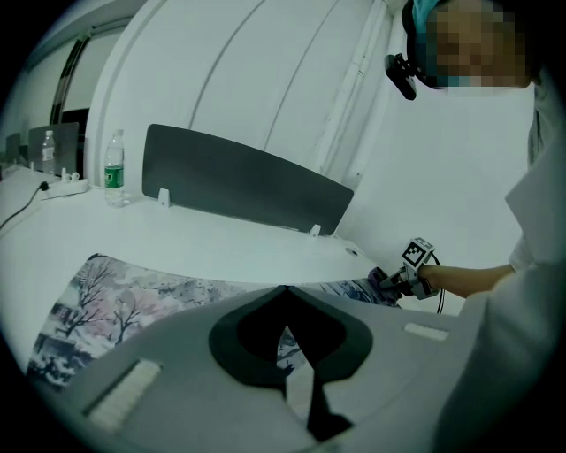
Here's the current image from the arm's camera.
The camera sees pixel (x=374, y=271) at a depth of 37.8 centimeters.
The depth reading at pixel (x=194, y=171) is 35.1 centimeters.
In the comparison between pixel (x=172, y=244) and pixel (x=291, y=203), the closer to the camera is pixel (x=172, y=244).
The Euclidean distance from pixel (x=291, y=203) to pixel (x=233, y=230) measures 22.7 centimeters.
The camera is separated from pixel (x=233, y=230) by 40.5 centimeters.
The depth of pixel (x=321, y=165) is 48.7 centimeters.
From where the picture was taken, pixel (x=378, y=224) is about 58.8 centimeters away.
